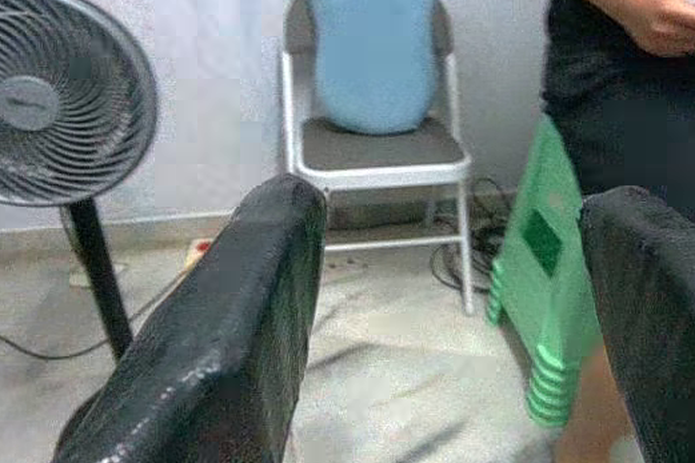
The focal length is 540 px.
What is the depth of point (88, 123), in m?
0.652
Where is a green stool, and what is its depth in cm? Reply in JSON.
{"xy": [539, 278], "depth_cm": 96.7}
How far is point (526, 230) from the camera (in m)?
1.007
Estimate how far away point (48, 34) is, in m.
0.611
